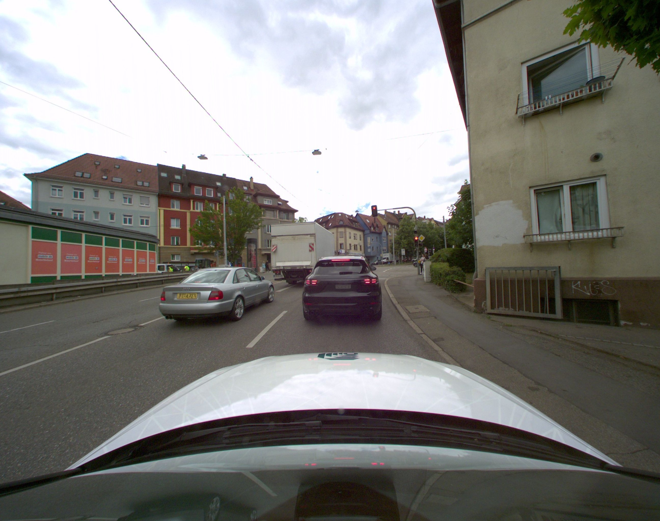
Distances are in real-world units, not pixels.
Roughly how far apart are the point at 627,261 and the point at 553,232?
1.30 meters

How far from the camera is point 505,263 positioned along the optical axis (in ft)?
19.7

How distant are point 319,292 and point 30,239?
14.2 m

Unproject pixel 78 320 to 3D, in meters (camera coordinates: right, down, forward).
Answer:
(-7.09, 1.68, 6.82)

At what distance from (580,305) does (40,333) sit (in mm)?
12105

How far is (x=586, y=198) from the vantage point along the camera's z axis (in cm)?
530

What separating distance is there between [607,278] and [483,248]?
2241mm

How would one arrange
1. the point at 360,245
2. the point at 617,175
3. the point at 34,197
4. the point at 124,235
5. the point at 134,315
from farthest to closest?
the point at 360,245 → the point at 34,197 → the point at 124,235 → the point at 134,315 → the point at 617,175

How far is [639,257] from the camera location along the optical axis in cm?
479

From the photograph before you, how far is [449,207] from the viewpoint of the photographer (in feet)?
52.9

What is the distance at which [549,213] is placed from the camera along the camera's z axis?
5725mm

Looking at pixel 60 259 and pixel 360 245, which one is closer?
pixel 60 259

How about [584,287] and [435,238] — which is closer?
[584,287]

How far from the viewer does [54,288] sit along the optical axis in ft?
33.4

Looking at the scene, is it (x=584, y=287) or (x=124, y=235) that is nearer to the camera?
(x=584, y=287)

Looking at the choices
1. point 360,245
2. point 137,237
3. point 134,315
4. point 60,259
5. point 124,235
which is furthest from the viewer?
point 360,245

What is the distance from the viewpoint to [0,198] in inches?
1578

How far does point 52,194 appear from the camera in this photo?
35611 mm

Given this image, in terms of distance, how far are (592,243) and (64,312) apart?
1489 cm

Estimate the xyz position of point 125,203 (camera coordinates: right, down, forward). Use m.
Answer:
(-36.70, -9.65, 43.28)

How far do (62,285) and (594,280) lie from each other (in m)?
17.6

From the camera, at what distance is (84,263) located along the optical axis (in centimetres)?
1333

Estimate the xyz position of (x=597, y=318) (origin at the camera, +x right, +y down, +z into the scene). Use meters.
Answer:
(5.51, 1.24, 5.18)
